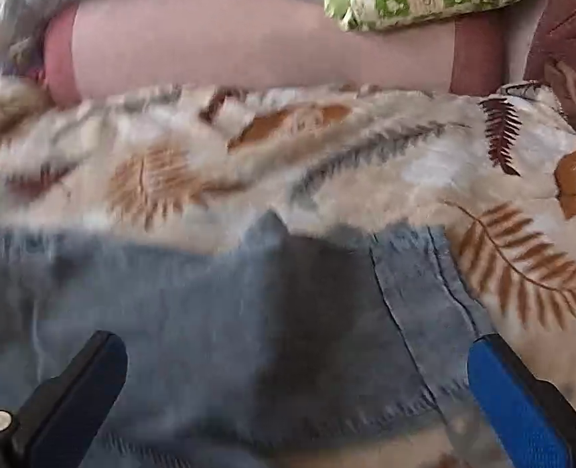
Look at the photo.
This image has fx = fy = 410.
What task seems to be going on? Handling or folding a garment
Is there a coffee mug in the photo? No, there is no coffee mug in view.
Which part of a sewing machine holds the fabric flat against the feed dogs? The presser foot
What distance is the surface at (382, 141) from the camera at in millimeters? In camera coordinates, the surface at (382, 141) has a depth of 473 mm.
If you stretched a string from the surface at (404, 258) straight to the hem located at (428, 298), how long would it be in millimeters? In the real scene, the surface at (404, 258) and the hem located at (428, 298) are separated by 45 mm, point to point.
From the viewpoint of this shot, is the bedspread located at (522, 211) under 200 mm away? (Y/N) N.
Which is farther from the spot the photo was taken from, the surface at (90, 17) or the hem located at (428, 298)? Between the surface at (90, 17) and the hem located at (428, 298), the more distant from the lens is the surface at (90, 17).
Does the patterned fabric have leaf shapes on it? Yes, it has leaf shapes printed on it.
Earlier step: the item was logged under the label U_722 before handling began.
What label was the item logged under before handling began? U_722
